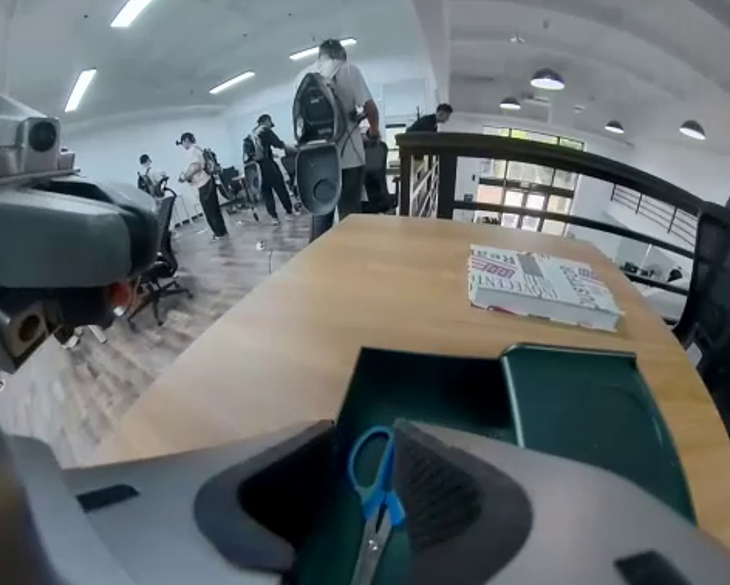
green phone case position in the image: green phone case not visible
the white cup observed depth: not in frame
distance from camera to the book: 12 in
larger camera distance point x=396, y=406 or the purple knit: not found
